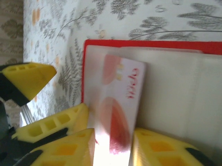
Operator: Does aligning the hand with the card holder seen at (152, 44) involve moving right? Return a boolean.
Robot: true
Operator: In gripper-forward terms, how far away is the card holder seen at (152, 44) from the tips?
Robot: 2.2 centimetres
